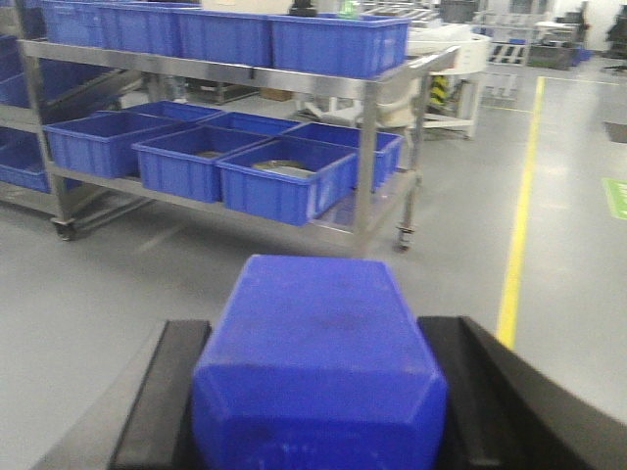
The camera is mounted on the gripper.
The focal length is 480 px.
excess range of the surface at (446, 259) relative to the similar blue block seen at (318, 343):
2.17 metres.
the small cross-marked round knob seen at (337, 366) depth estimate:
Can't see any small cross-marked round knob.
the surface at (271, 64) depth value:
1.66 metres.
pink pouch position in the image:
No pink pouch in view.
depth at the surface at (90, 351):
1.62 metres.
